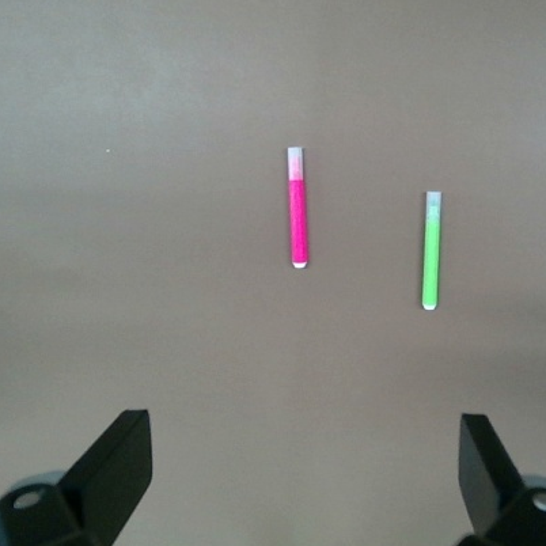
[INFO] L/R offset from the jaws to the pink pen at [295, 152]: 4.0 cm to the left.
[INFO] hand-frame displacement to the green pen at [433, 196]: 11.2 cm to the right, then 5.5 cm up, then 42.2 cm forward.
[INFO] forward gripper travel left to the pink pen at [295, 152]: 42.5 cm.
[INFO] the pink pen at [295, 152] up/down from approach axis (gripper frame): 10.2 cm up.
